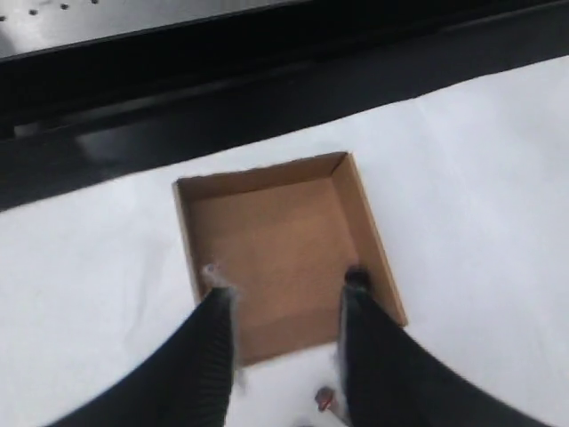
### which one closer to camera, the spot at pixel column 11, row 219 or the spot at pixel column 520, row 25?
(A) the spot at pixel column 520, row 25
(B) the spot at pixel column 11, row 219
B

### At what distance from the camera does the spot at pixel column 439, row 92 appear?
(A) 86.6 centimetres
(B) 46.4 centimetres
B

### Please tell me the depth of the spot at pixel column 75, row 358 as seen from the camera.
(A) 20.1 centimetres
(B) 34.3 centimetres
B

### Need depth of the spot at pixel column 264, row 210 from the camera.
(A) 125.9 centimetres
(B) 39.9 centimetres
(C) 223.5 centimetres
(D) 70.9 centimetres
B

